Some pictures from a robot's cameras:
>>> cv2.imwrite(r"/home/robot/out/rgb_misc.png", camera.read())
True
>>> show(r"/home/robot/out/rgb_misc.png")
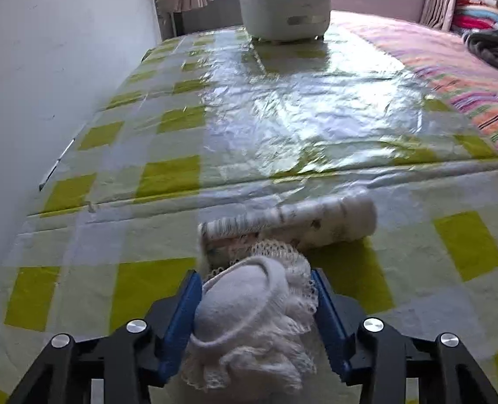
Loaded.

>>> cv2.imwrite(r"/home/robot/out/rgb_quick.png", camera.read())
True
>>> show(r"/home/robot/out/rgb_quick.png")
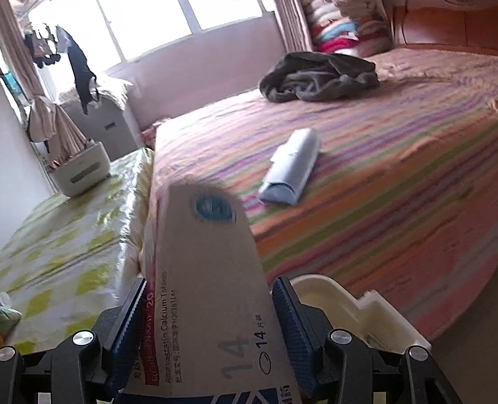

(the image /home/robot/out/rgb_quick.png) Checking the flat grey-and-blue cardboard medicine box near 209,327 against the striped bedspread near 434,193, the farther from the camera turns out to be the striped bedspread.
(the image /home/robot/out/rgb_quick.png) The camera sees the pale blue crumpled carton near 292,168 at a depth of 0.335 m.
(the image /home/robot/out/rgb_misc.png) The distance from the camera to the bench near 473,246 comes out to 0.143 m.
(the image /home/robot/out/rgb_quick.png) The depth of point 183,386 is 0.070 m.
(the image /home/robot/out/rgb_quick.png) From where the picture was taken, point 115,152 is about 2.023 m away.
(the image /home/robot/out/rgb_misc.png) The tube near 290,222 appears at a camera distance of 0.141 m.
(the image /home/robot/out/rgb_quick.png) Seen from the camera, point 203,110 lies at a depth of 1.303 m.
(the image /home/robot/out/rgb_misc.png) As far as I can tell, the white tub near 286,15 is 0.463 m from the camera.
